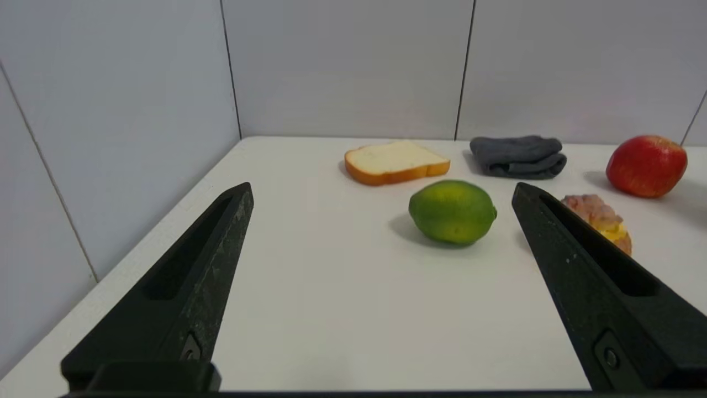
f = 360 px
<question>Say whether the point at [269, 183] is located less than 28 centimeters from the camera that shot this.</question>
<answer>no</answer>
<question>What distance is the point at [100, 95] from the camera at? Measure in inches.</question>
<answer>12.8 inches</answer>
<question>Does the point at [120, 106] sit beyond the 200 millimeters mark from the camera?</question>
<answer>yes</answer>
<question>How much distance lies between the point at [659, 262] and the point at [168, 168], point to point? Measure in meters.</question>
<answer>0.551 meters</answer>
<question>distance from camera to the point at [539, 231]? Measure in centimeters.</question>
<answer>10.8 centimeters</answer>
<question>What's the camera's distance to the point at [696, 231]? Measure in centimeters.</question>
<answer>39.2 centimeters</answer>
